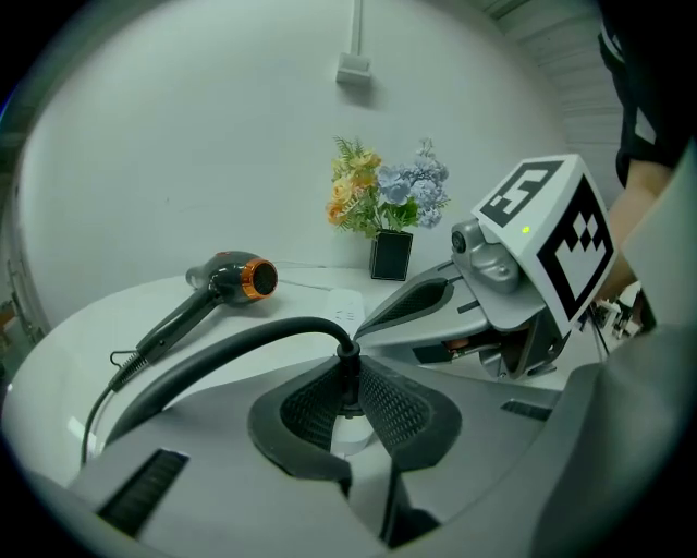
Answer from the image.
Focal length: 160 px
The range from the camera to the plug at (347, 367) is 10.0 cm.
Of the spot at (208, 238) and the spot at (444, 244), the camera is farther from the spot at (444, 244).
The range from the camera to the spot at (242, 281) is 20.4 cm.
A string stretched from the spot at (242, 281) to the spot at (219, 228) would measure 33.5 cm.
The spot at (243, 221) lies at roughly 40.4 cm from the camera.
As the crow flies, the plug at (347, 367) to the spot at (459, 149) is 72.8 cm.
